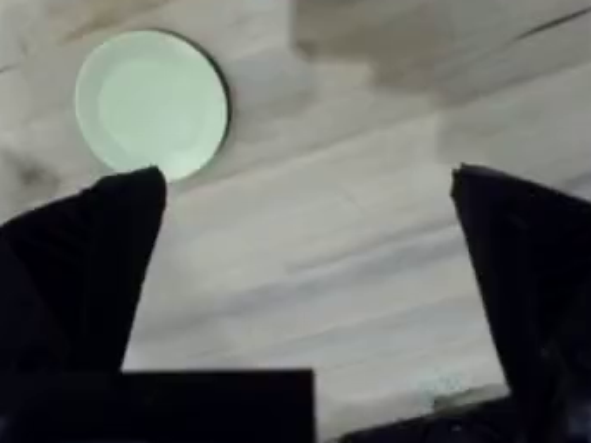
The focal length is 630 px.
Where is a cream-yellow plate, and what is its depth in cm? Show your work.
Location: (152, 111)
Endpoints: (77, 91), (228, 117)
Size in pixels = sqrt((228 - 77)^2 + (117 - 91)^2) = 153 px
True size: about 11.5 cm
Depth = focal length * true size / size in pixels = 630 * 11.5 / 153 = 47.4 cm
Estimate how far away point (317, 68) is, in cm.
45.0
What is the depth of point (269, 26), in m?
0.445
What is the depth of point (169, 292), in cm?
51.2
